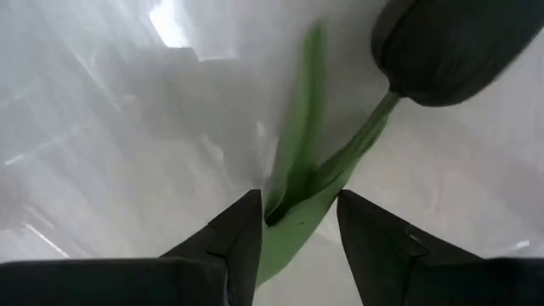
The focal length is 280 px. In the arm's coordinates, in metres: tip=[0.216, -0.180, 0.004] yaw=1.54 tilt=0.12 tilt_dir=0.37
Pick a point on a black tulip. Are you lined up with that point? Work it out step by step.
Black tulip: pixel (450, 51)
Spot straight below the gripper: (298, 194)
Error right in the picture: about 0.041 m
Error up in the picture: about 0.057 m
Picture right, in the arm's axes = (cos(yaw), sin(yaw)) = (cos(1.54), sin(1.54)) = (0.031, 1.000)
Picture up, in the arm's axes = (-sin(yaw), cos(yaw)) = (-1.000, 0.031)
Move = error right * picture right + error up * picture up = 0.041 * (0.031, 1.000) + 0.057 * (-1.000, 0.031) = (-0.056, 0.043) m
Goal = tip + move = (0.216, -0.180) + (-0.056, 0.043) = (0.160, -0.137) m
Distance to move = sqrt((-0.056)^2 + 0.043^2) = 0.071 m
Lined up (within 0.02 m)? 0.071 >= 0.02, so no
